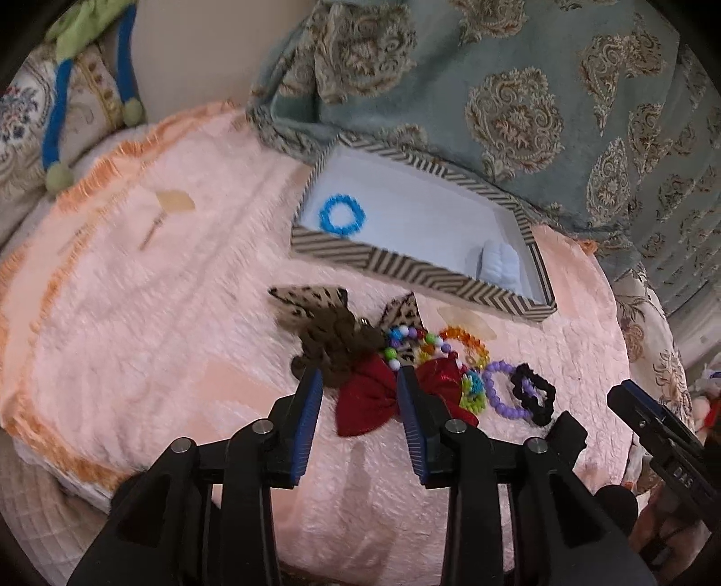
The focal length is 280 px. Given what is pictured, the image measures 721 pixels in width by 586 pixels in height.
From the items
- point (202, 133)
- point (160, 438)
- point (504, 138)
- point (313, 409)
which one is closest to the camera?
point (313, 409)

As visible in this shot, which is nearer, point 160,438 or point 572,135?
point 160,438

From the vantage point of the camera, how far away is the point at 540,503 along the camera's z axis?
4.2 cm

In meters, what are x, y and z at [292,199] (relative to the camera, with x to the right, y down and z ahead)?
(-0.082, -0.122, 0.308)

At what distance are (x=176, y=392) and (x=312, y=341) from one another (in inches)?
4.44

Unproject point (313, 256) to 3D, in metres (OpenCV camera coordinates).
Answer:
(-0.047, -0.046, 0.269)

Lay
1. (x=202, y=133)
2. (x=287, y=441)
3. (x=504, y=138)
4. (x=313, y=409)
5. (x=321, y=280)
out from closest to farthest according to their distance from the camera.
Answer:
(x=287, y=441) < (x=313, y=409) < (x=321, y=280) < (x=202, y=133) < (x=504, y=138)

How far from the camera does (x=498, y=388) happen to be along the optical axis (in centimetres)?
24.2

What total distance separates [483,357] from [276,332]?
0.647ft

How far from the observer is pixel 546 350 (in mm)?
292

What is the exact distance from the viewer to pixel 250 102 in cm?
34.3

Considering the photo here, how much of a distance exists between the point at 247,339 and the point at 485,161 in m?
0.463

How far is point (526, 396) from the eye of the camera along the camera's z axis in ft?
0.746

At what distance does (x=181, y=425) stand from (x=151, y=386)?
38 mm

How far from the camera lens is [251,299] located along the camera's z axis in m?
0.222

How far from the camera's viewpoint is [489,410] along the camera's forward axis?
0.735 feet

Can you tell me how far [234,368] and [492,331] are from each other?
26.0 cm

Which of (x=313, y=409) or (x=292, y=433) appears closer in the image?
(x=292, y=433)

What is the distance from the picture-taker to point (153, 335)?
0.177 meters

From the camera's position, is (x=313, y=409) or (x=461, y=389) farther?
(x=461, y=389)

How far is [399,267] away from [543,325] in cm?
22.3

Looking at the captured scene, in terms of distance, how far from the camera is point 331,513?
0.151 meters

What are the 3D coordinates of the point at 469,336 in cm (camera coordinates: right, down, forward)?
(10.9, 3.4, 26.3)
